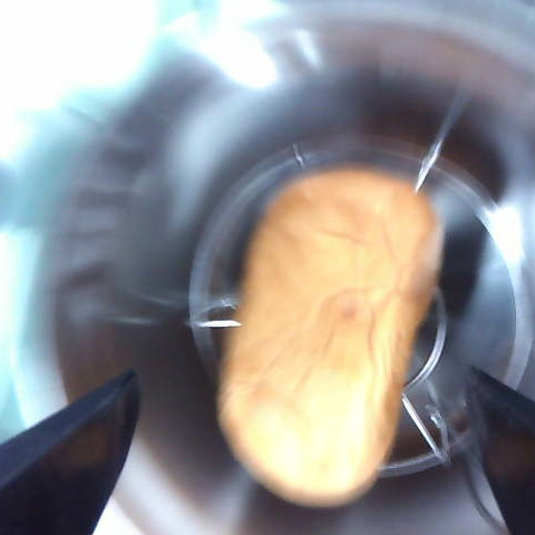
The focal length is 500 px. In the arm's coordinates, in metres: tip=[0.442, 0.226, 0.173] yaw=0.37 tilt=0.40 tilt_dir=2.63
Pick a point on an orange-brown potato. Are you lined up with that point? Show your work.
Orange-brown potato: at (327, 346)
Going straight down, the gripper lands at: (320, 370)
Gap right in the image: about 0.001 m
Gap up in the image: about 0.006 m
Image right, in the arm's axes = (cos(yaw), sin(yaw)) = (cos(0.37), sin(0.37)) = (0.932, 0.362)
Image up, in the arm's axes = (-sin(yaw), cos(yaw)) = (-0.362, 0.932)
Move = gap right * image right + gap up * image up = 0.001 * (0.932, 0.362) + 0.006 * (-0.362, 0.932) = (-0.001, 0.006) m
New position = tip + move = (0.442, 0.226) + (-0.001, 0.006) = (0.441, 0.232) m
Length of the move = sqrt((-0.001)^2 + 0.006^2) = 0.006 m
Lined up (within 0.02 m)? 0.006 < 0.02, so yes
